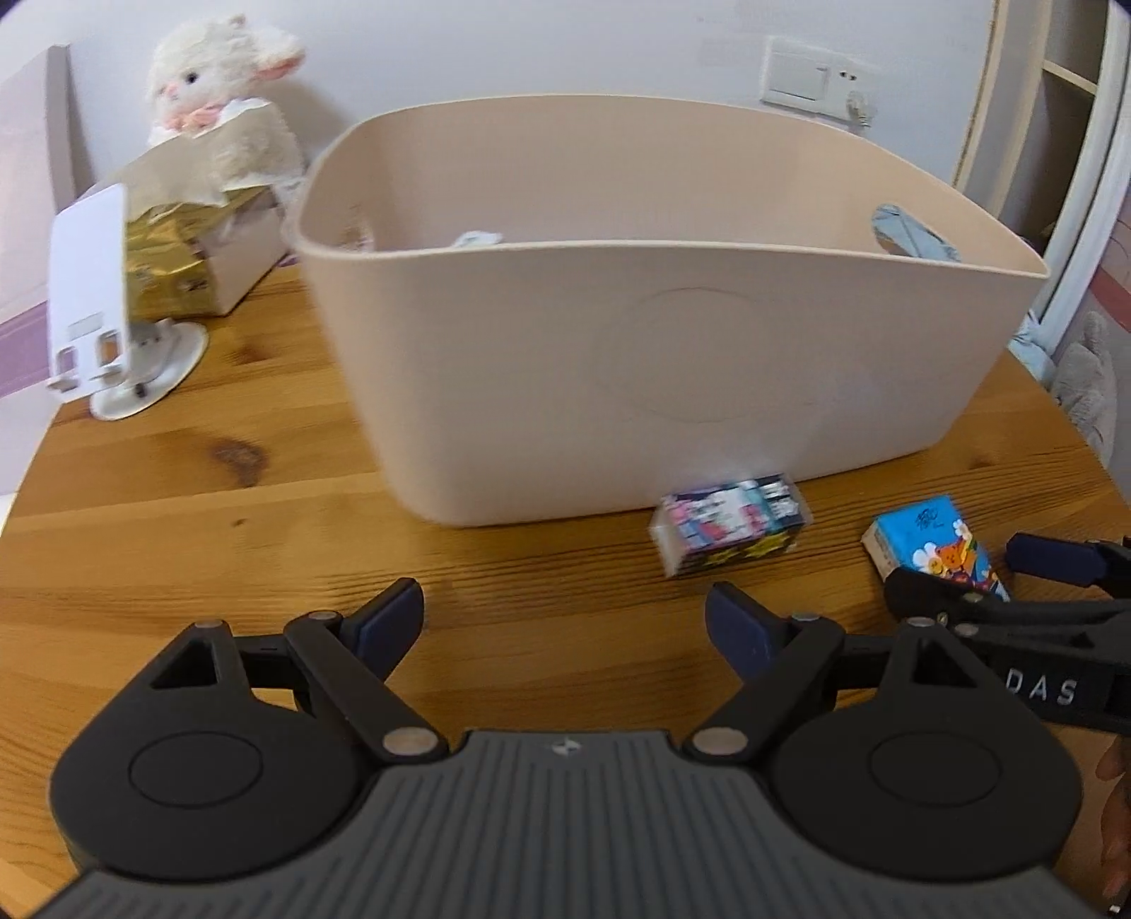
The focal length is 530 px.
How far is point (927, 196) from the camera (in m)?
0.215
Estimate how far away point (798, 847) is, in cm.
3.9
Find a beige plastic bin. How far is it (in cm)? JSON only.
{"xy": [637, 340], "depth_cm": 12.4}
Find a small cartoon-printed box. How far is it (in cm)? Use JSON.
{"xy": [732, 527], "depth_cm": 17.3}
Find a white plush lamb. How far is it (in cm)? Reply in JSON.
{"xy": [213, 85], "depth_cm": 27.1}
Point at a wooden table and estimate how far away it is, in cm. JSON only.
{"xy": [213, 495], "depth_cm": 20.0}
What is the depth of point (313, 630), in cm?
8.8
